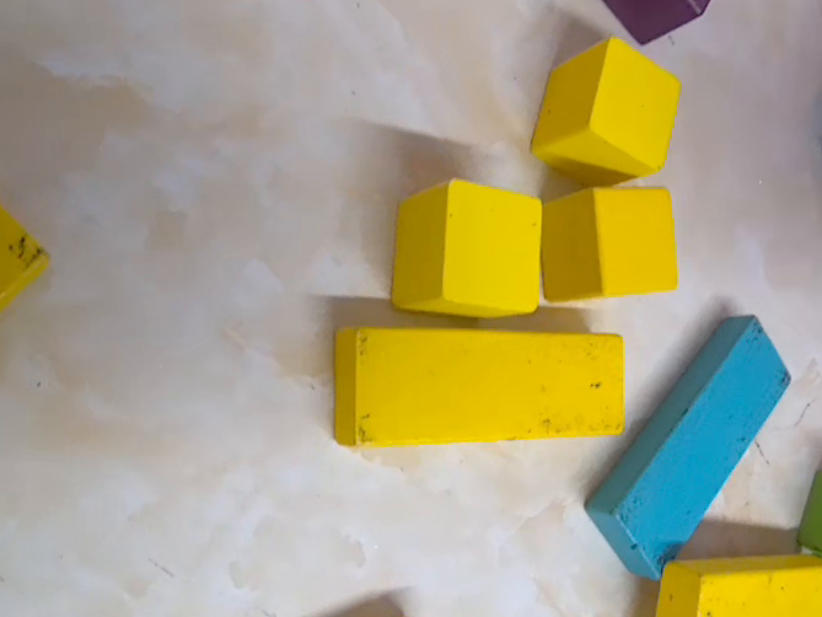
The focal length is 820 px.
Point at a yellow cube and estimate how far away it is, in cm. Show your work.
Location: (610, 107)
Edge pixels: (544, 96), (673, 129)
Span in pixels = √((673 − 544)² + (129 − 96)²) = 133 px
True span ≈ 4.0 cm
Depth = focal length × true span / span in pixels = 820 × 4.0 / 133 = 24.7 cm
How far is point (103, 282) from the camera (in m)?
0.20
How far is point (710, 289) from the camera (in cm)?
30.2
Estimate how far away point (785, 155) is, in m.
0.33
